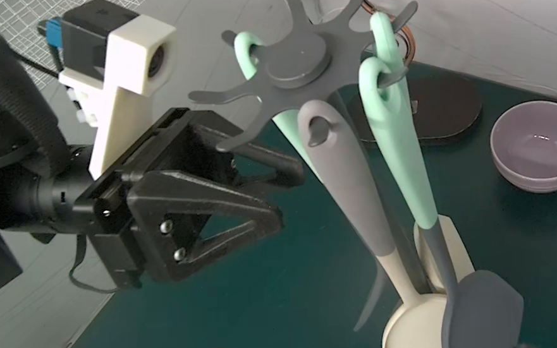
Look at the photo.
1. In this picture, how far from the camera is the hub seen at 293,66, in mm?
206
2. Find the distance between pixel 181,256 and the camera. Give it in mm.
264
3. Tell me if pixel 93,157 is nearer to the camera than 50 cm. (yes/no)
yes
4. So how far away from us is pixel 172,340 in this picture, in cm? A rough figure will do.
64
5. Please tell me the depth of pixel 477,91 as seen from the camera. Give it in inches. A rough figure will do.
24
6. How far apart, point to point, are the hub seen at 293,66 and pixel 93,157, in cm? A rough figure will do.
13
